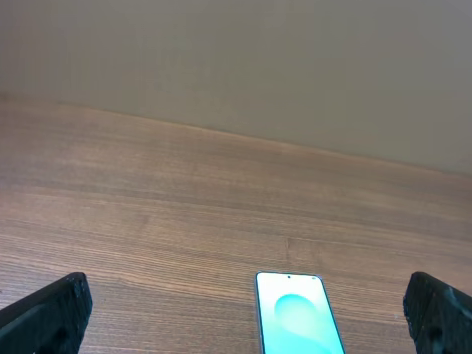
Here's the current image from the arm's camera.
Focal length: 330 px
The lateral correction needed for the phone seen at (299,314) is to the right.
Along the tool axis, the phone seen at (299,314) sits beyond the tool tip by 13.8 centimetres.
